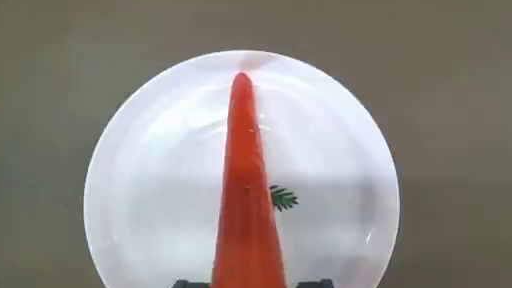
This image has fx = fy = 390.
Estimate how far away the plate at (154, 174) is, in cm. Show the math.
Real size ≈ 18.3 cm
Edges: (84, 192), (396, 180)
Size in the image = √((396 − 84)² + (192 − 180)²) = 312 px
Depth = focal length × real size / size in the image = 390 × 18.3 / 312 = 22.9 cm
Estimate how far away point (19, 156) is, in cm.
23.2
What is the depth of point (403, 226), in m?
0.256
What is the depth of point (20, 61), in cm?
22.9
